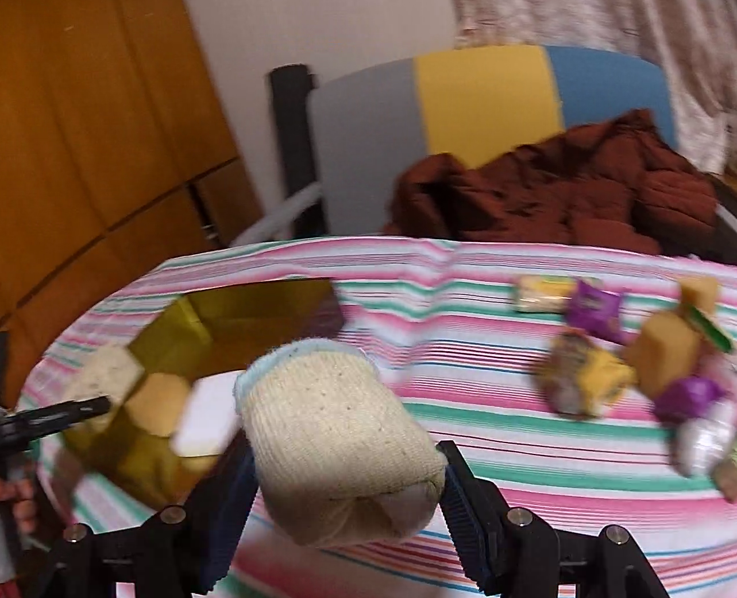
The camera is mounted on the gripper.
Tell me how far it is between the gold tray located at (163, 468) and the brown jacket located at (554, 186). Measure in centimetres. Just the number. 97.7
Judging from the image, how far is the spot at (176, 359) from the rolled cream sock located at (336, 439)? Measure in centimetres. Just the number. 42.5
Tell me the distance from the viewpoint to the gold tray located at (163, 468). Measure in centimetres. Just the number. 25.6
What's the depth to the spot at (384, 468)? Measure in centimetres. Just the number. 8.9
